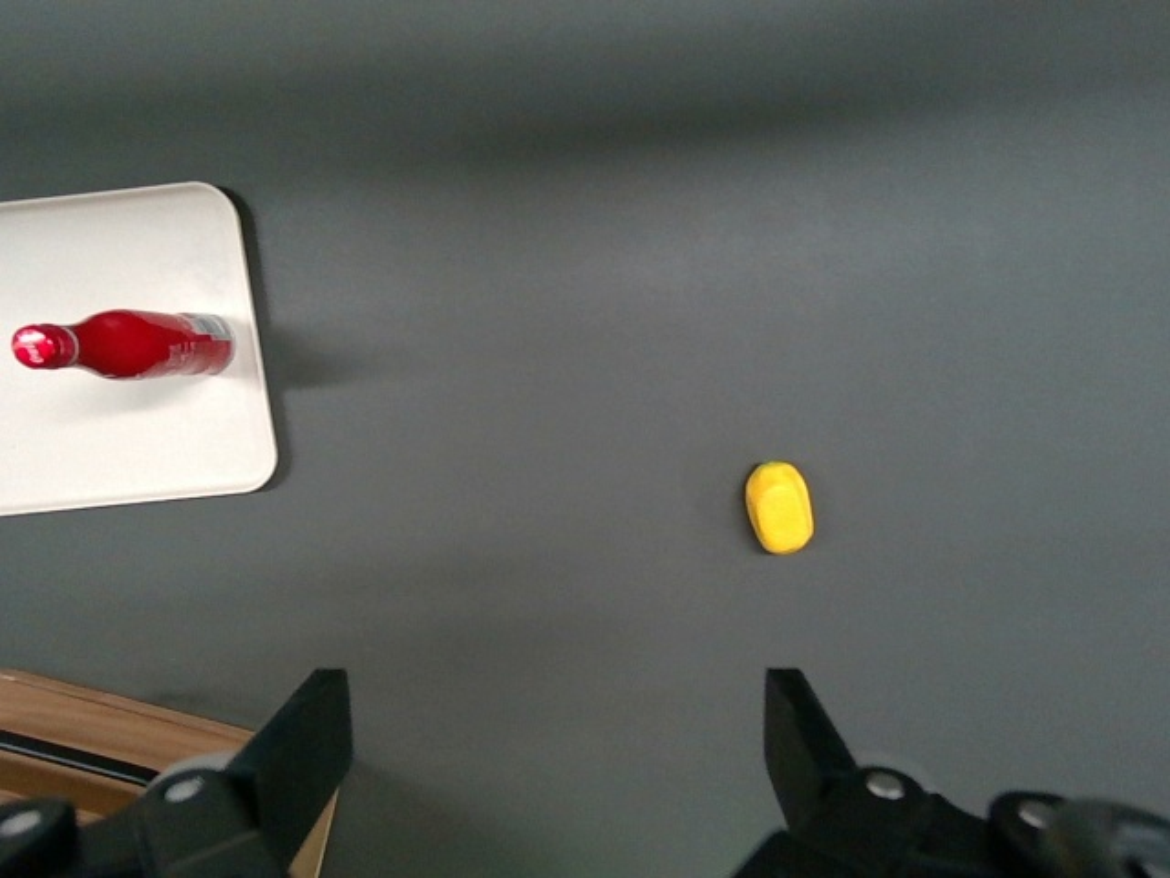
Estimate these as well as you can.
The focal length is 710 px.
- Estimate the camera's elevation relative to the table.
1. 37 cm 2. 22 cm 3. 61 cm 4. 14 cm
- 3. 61 cm
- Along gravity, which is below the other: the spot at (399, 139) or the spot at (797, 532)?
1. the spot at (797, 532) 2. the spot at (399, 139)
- 2. the spot at (399, 139)
